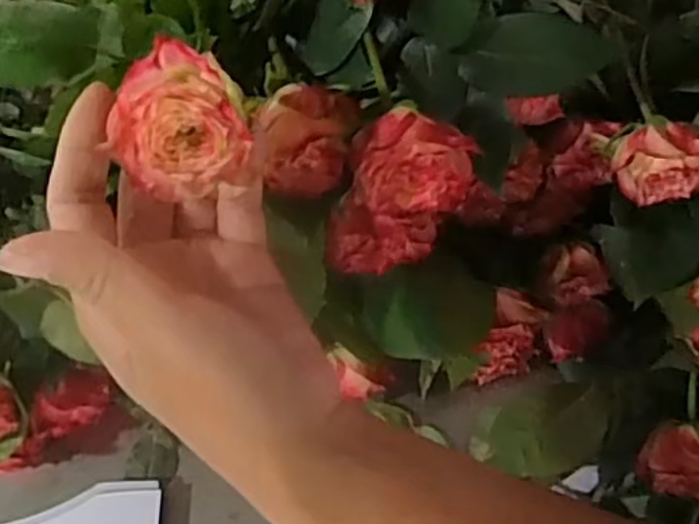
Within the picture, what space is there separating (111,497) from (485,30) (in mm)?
305

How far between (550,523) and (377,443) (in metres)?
0.067

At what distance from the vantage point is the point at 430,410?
445mm

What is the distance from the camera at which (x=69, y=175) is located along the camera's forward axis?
0.251 metres

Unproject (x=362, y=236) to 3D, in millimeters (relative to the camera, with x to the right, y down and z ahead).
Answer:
(6, -10, 309)

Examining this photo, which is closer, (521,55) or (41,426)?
(521,55)

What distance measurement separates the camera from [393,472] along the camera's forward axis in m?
0.251

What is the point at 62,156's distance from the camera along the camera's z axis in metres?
0.251

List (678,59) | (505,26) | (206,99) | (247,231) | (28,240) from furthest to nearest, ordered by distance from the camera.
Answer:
(678,59), (505,26), (247,231), (206,99), (28,240)

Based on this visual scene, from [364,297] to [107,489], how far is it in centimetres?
17.2

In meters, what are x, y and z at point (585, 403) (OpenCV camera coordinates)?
(0.121, 0.072, 0.381)

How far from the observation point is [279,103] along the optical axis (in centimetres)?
29.2

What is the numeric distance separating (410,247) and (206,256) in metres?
0.097

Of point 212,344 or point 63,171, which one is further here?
point 63,171

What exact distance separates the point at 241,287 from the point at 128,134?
6.3cm

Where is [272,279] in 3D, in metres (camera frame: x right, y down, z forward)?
(-0.027, 0.006, 0.271)

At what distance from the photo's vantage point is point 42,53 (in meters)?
0.284

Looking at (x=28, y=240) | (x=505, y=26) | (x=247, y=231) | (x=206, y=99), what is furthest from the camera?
(x=505, y=26)

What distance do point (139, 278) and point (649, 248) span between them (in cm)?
27.2

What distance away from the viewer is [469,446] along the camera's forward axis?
0.433 m

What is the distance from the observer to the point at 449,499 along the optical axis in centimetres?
25.3

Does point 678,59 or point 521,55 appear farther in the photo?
point 678,59

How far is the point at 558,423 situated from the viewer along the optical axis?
37.5 cm
